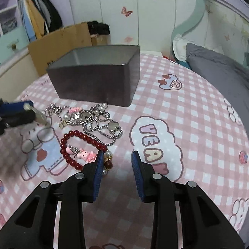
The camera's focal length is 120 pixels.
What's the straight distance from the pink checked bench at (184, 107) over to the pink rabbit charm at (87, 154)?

0.156 meters

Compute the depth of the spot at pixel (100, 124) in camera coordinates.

0.156 meters

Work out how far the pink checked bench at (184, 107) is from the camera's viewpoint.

0.168 meters

